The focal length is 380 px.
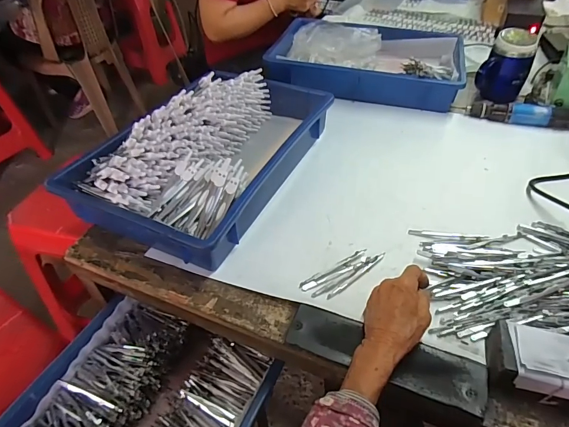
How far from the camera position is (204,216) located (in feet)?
1.677

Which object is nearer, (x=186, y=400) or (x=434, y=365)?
(x=434, y=365)

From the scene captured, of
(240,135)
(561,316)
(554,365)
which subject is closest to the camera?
(554,365)

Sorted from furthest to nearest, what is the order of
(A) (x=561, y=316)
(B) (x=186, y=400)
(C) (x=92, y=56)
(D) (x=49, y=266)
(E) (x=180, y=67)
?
(C) (x=92, y=56)
(E) (x=180, y=67)
(D) (x=49, y=266)
(B) (x=186, y=400)
(A) (x=561, y=316)

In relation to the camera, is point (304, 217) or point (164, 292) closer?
point (164, 292)

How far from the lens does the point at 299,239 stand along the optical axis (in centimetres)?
55.2

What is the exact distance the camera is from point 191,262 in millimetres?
516

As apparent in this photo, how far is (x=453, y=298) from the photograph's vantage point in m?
0.465

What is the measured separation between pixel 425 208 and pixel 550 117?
1.312ft

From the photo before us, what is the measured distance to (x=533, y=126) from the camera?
29.88 inches

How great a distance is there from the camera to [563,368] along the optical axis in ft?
1.177

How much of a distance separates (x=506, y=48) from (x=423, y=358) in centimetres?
72.3

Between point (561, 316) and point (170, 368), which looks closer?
point (561, 316)

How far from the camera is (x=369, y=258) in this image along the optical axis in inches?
20.29

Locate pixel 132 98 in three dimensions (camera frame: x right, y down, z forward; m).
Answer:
(-0.881, -0.669, 2.210)

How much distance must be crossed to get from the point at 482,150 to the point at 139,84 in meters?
2.358

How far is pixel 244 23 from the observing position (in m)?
1.145

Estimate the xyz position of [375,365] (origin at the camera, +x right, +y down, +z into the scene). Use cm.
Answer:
(8.9, 14.7, 36.2)

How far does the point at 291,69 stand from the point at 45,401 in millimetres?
752

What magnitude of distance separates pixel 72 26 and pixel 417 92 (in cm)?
167.2

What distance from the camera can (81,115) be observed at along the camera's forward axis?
7.331 feet

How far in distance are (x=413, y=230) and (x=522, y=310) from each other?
175mm

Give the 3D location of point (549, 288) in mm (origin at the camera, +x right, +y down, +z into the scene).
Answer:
(332, 94, 459)
